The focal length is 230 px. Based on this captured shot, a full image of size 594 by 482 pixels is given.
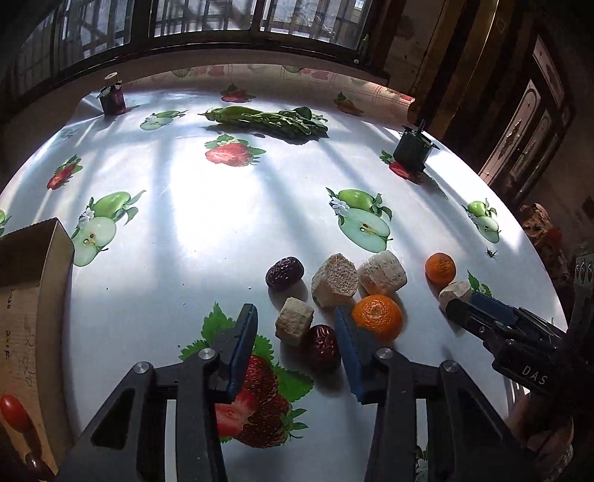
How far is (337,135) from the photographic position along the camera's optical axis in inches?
13.81

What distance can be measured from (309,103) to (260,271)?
0.447m

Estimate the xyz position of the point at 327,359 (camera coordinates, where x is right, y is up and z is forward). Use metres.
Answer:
(0.018, -0.063, 0.121)

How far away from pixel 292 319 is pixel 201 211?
5.01 inches

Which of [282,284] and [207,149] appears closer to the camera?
[282,284]

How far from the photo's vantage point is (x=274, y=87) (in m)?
0.424

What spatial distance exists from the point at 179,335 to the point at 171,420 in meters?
0.056

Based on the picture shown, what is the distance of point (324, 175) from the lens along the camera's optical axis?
259 millimetres

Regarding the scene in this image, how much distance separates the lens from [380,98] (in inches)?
18.50

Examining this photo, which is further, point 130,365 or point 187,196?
point 187,196

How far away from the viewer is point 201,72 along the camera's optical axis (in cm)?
37.6

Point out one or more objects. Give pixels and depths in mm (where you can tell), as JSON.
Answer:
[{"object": "cardboard tray", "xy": [35, 289]}, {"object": "cherry tomato", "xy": [14, 412]}, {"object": "glossy red date", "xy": [324, 346], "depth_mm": 123}, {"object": "dark wrinkled date", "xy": [284, 267], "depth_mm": 151}, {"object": "smaller pale cube", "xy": [294, 322], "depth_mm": 120}, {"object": "bright tangerine", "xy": [378, 316], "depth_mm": 130}]

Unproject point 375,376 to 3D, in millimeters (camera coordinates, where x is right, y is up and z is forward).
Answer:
(28, -45, 68)

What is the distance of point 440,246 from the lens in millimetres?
229

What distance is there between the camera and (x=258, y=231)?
0.186 metres

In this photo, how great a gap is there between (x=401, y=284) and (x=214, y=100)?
0.472 meters

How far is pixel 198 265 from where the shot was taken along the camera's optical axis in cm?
15.6

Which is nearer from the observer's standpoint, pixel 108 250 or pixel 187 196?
pixel 108 250
